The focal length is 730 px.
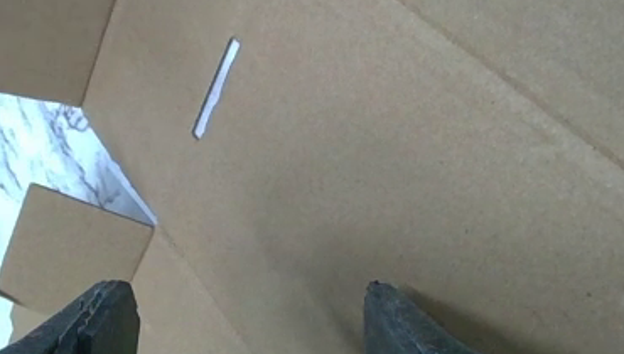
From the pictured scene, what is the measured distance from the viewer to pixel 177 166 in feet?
0.673

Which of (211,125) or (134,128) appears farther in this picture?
(134,128)

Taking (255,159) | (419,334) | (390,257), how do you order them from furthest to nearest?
(255,159), (390,257), (419,334)

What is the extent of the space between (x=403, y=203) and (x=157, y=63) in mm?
95

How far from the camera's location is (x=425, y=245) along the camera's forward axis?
14.6 centimetres

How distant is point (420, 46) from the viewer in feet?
0.481

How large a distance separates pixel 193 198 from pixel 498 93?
0.313 ft

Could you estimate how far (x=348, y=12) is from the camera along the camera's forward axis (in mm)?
160

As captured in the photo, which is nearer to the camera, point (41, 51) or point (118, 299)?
point (118, 299)

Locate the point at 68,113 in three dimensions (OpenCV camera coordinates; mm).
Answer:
(-84, -22, 250)

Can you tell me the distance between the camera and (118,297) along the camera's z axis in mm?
131

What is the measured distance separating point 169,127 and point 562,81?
11.5 centimetres

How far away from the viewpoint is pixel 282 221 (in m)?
0.175

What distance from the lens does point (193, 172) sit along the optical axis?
0.200 m

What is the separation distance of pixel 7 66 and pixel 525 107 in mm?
158

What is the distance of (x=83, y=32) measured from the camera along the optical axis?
0.223 m

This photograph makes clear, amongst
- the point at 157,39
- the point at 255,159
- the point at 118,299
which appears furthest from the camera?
the point at 157,39

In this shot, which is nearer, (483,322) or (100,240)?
(483,322)

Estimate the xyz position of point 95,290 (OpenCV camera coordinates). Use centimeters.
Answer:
(-4.0, 2.1, 13.3)

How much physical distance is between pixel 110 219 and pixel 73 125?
50 mm

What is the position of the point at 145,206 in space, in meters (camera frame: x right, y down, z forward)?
(-0.050, 0.009, 0.217)

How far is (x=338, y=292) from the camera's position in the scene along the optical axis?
0.536 feet
